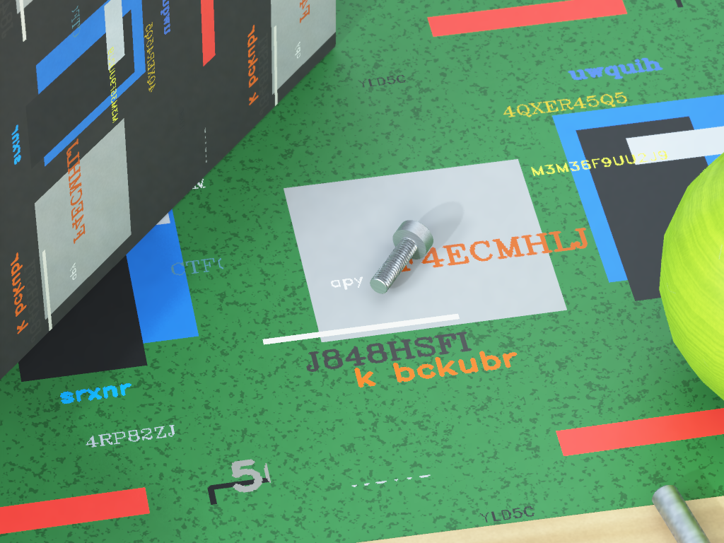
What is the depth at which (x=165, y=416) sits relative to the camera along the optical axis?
75.1 cm

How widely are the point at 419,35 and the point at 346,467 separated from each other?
15.6cm

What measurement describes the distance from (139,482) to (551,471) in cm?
9.7

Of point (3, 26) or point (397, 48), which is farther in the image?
point (397, 48)

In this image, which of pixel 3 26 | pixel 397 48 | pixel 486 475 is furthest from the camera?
pixel 397 48

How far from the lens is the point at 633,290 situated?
2.564ft

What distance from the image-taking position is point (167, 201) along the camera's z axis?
796mm

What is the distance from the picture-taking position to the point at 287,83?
2.716ft

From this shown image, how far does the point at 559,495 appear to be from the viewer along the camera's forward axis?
0.734m

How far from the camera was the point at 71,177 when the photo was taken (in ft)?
2.450

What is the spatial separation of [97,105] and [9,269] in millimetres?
44

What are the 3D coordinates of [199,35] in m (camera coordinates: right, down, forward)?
(-0.040, -0.058, 0.774)

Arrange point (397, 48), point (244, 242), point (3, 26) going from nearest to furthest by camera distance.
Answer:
point (3, 26) < point (244, 242) < point (397, 48)

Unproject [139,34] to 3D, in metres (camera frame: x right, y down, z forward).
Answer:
(-0.053, -0.056, 0.747)

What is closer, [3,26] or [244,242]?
[3,26]

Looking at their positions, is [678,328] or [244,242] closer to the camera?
[678,328]

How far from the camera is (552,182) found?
809mm

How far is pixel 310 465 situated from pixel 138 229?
86 mm

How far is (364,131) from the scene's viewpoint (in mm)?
821

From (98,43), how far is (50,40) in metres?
0.022

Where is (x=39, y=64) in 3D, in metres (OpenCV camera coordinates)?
(-0.073, -0.047, 0.712)

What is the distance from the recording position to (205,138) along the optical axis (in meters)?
0.799

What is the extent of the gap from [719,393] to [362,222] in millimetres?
113
